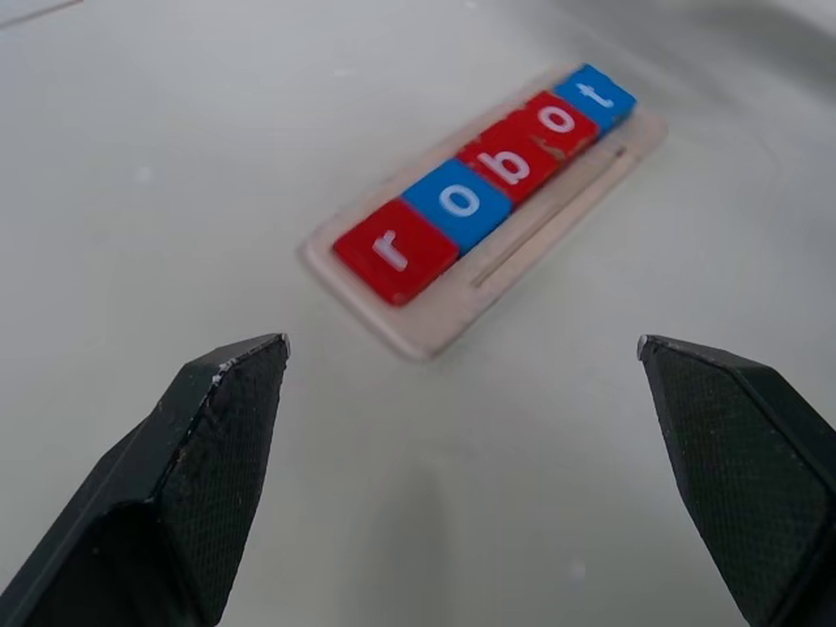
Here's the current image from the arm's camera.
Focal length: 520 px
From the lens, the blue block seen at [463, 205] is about 0.182 meters away.
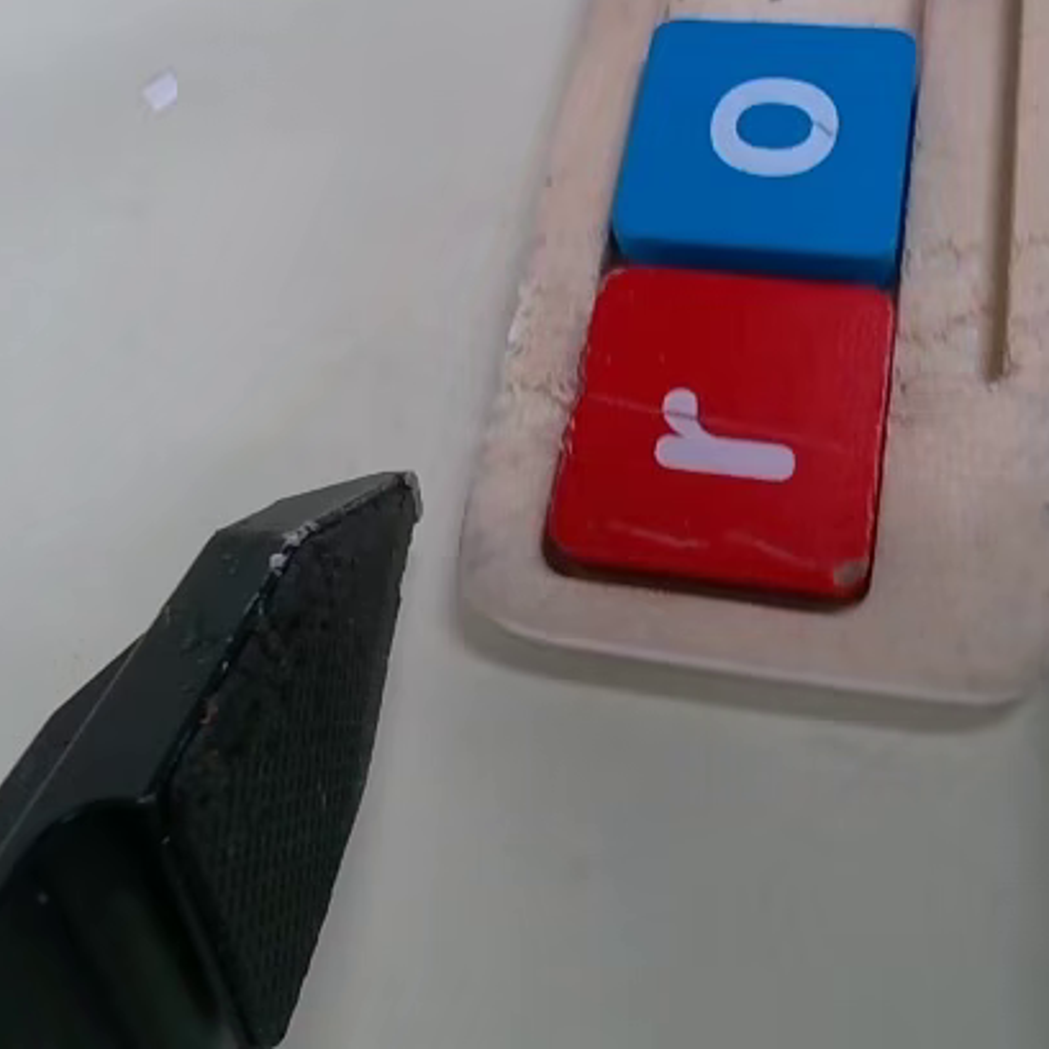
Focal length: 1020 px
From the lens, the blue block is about 0.108 meters away.
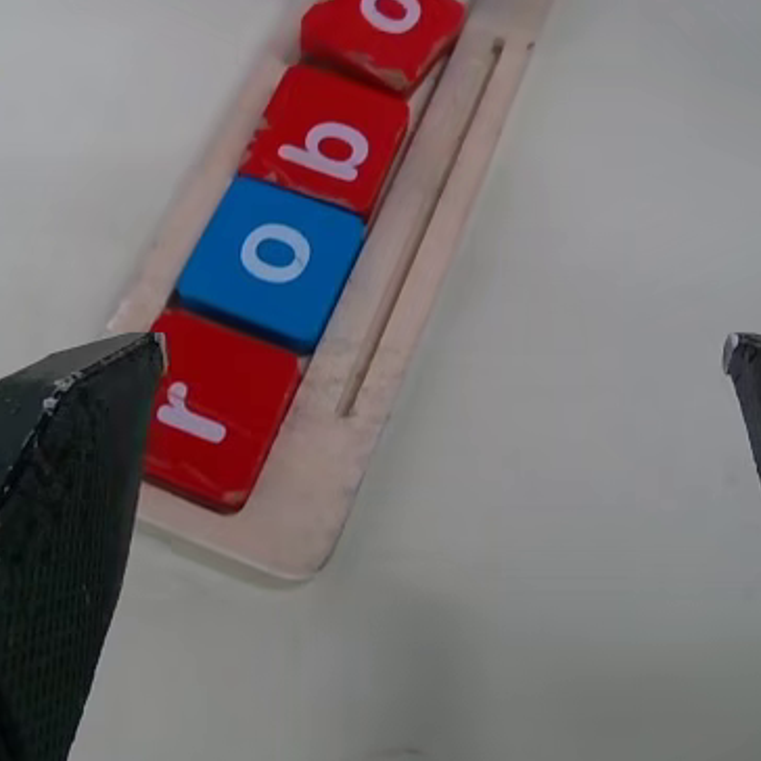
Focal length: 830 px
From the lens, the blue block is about 0.168 meters away.
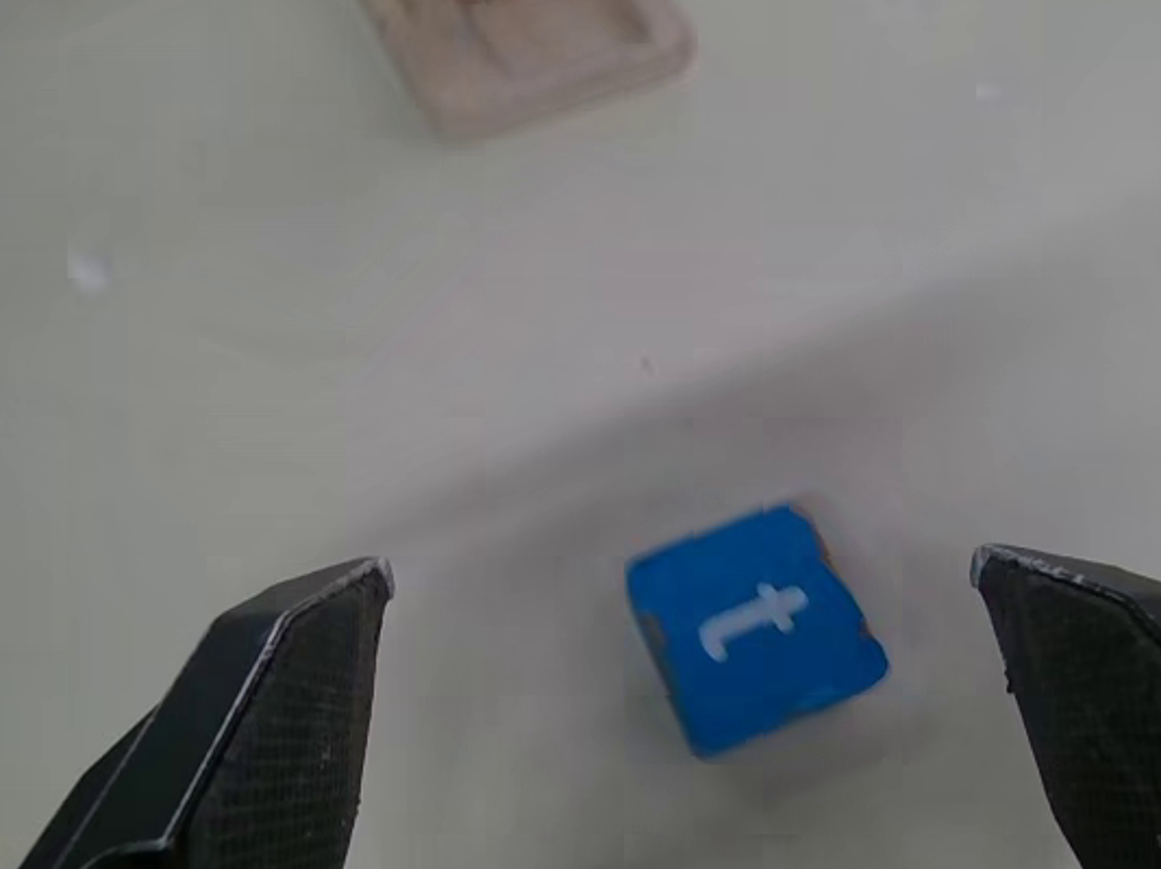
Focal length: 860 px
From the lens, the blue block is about 0.114 meters away.
